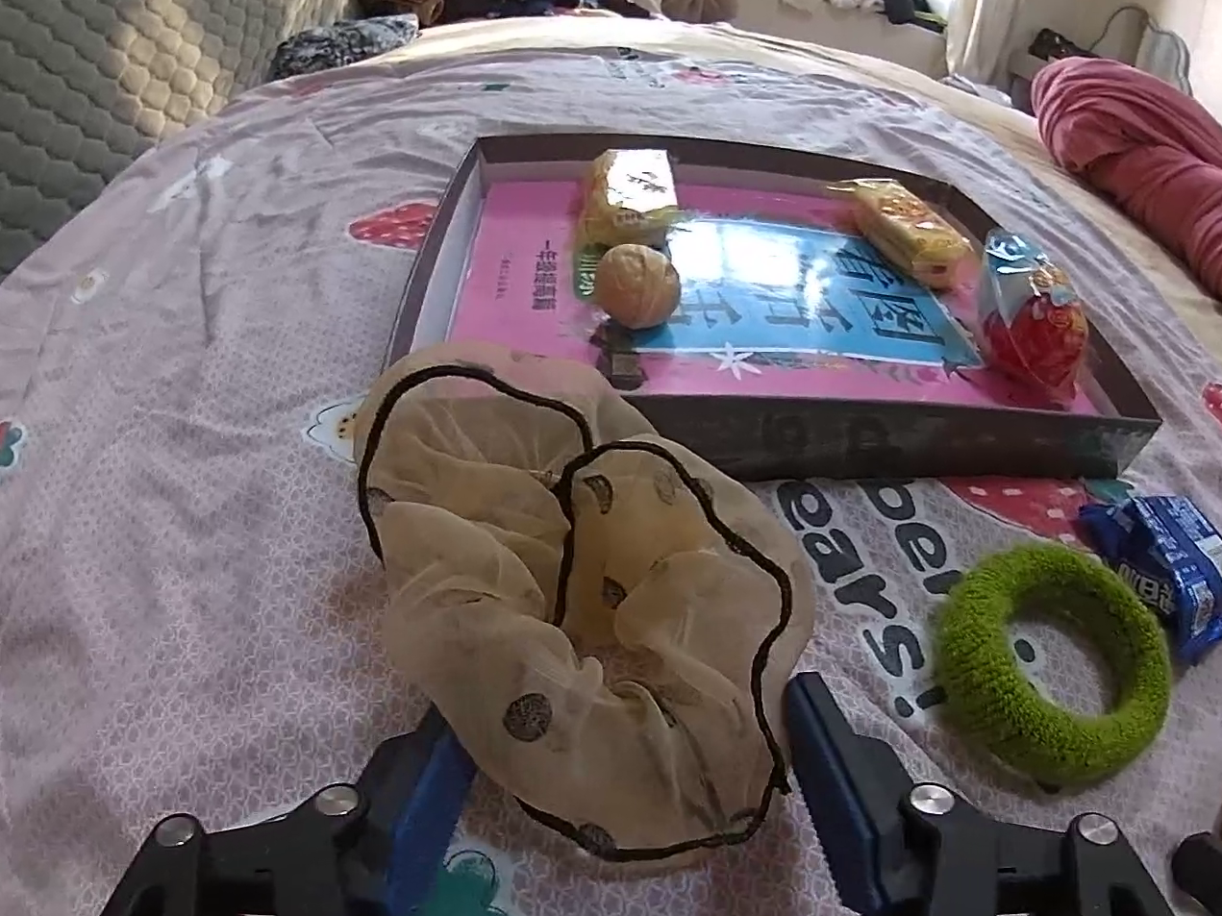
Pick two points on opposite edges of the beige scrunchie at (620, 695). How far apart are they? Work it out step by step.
True size ≈ 6.5 cm
Opposite edges: (461, 740), (687, 450)
Apparent size = sqrt((687 - 461)^2 + (740 - 450)^2) = 368 px
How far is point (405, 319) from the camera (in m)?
0.177
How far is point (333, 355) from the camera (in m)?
0.199
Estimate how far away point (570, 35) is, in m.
0.820
